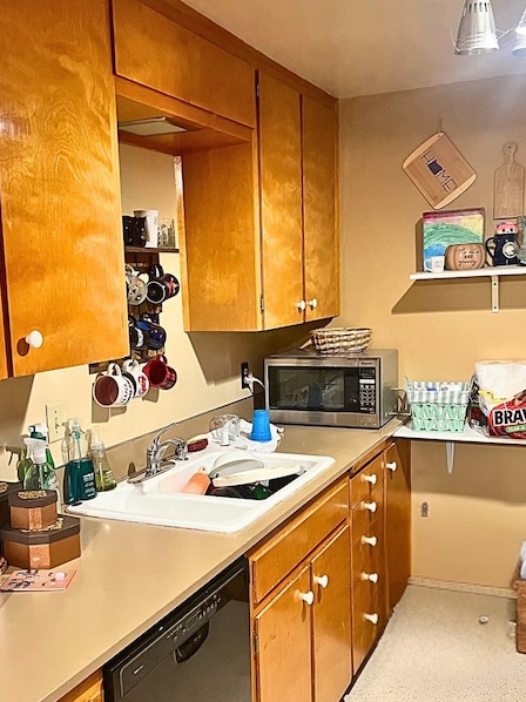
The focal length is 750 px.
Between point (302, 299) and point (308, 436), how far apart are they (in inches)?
22.4

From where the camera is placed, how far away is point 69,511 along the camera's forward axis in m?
2.08

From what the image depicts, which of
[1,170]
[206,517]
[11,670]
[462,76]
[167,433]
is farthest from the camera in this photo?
[462,76]

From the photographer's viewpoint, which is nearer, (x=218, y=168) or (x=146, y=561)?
(x=146, y=561)

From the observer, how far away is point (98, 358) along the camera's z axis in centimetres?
183

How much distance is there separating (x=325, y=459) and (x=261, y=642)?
0.79m

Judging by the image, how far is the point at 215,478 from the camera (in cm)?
245

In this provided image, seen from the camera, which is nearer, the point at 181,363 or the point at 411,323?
the point at 181,363

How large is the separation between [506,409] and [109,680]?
7.23ft

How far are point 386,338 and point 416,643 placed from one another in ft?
4.48

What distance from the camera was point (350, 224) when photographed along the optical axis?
360 centimetres

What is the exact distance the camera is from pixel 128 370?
8.04ft

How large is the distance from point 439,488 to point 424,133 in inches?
64.2

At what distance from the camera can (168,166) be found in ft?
9.01

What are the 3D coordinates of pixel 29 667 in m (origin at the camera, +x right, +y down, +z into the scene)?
(-0.40, 0.54, 1.25)

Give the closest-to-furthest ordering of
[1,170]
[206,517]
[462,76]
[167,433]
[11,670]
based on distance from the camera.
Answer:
[11,670] < [1,170] < [206,517] < [167,433] < [462,76]

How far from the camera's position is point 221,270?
2791 millimetres

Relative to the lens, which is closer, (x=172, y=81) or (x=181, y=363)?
(x=172, y=81)

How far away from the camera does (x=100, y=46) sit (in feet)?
6.05

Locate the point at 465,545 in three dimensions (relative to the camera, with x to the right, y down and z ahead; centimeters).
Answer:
(95, 91, 352)

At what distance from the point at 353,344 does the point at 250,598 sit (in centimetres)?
171

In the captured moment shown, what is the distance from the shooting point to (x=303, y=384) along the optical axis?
324 cm

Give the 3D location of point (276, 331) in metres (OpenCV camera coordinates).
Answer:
(0.06, -0.09, 3.67)
